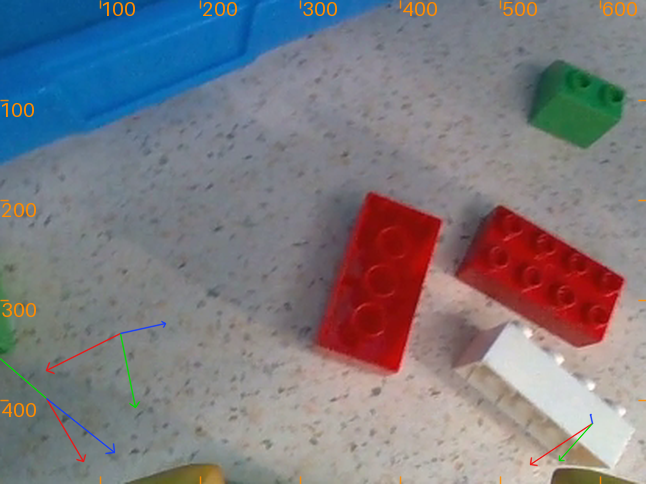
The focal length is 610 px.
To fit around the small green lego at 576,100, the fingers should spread 4.2cm.
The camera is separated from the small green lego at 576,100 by 26.4cm.
